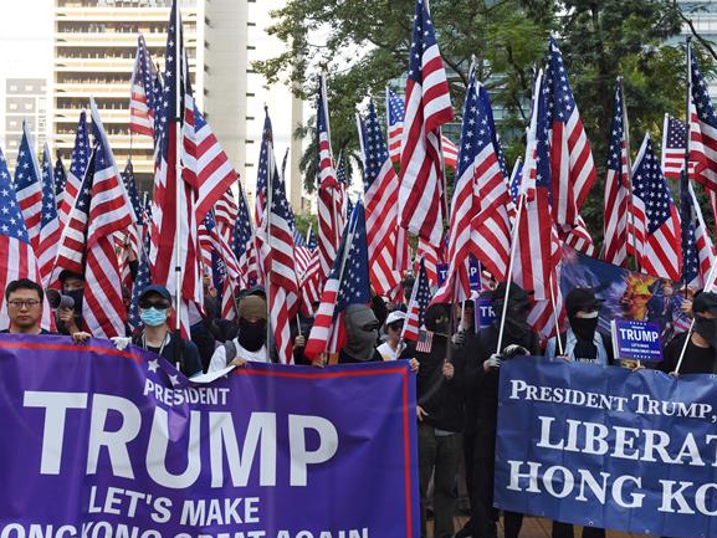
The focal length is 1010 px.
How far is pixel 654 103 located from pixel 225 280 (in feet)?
36.0

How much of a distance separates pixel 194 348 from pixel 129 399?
677 mm

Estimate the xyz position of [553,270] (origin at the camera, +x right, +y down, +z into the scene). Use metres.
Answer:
(1.62, 0.01, 8.34)

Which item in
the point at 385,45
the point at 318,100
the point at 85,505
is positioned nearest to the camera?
the point at 85,505

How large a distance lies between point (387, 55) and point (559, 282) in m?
18.1

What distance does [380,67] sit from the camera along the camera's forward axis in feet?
86.2

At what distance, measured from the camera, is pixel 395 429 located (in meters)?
6.95

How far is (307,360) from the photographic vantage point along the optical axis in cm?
848

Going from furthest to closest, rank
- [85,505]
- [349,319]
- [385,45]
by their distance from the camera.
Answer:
[385,45] → [349,319] → [85,505]

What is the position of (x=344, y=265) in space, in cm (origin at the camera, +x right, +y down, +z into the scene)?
(-10, -3, 772)

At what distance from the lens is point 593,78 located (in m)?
20.4

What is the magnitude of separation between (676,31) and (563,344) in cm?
1458

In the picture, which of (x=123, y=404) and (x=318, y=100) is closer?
(x=123, y=404)

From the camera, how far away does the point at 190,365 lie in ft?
23.1

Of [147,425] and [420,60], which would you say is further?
[420,60]

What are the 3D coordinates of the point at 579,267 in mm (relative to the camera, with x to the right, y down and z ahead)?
(2217, -13, 10033)

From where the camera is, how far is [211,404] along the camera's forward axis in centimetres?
676

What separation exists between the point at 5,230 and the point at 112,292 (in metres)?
1.10

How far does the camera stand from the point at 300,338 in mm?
8607

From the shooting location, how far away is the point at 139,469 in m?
6.57

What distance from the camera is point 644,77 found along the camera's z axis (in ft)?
82.4

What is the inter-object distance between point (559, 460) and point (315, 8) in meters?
22.0

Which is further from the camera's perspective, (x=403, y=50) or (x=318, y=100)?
(x=403, y=50)
